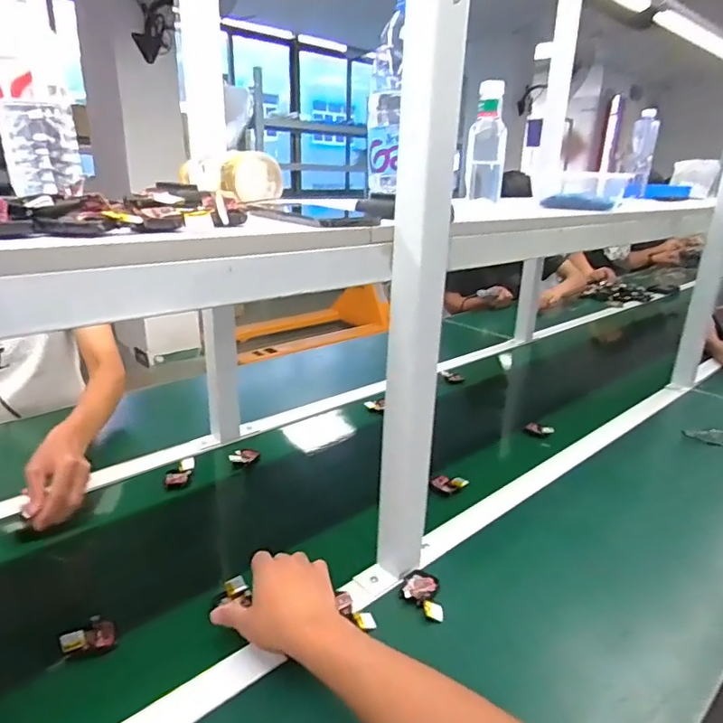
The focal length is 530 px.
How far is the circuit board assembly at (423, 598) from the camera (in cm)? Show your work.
Edge pixels: (401, 583), (444, 620)
True size ≈ 6.5 cm
Size in the image = √((444 - 401)² + (620 - 583)²) = 57 px
Depth = focal length × true size / size in the image = 530 × 6.5 / 57 = 60.4 cm
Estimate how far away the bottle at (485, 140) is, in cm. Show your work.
Edge pixels: (493, 80), (481, 198)
True size ≈ 21.4 cm
Size in the image = √((493 - 481)² + (198 - 80)²) = 119 px
Depth = focal length × true size / size in the image = 530 × 21.4 / 119 = 95.3 cm
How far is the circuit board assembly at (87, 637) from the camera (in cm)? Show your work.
Edge pixels: (58, 645), (116, 630)
True size ≈ 6.1 cm
Size in the image = √((116 - 58)² + (645 - 630)²) = 60 px
Depth = focal length × true size / size in the image = 530 × 6.1 / 60 = 53.9 cm
